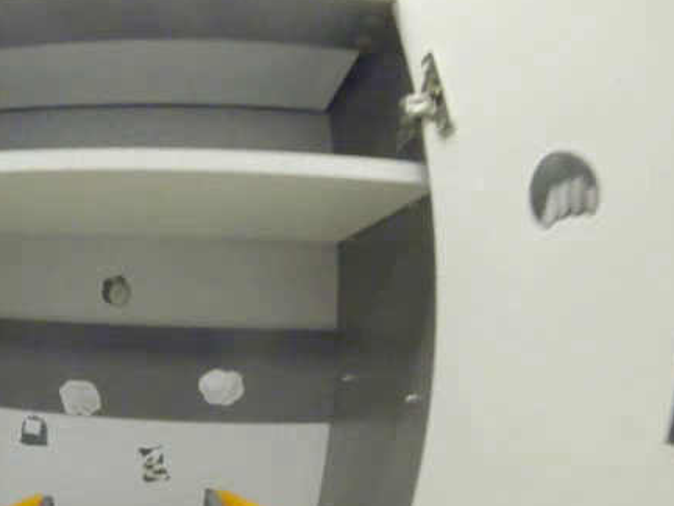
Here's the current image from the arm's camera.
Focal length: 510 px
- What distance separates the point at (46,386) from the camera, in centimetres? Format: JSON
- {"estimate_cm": 46}
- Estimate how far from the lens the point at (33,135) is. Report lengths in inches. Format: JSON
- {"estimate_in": 19}
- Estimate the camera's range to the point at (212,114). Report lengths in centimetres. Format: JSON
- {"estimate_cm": 56}
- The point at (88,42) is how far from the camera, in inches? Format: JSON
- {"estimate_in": 14}
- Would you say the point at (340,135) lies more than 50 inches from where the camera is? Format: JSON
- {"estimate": false}
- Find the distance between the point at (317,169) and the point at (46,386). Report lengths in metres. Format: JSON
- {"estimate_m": 0.41}
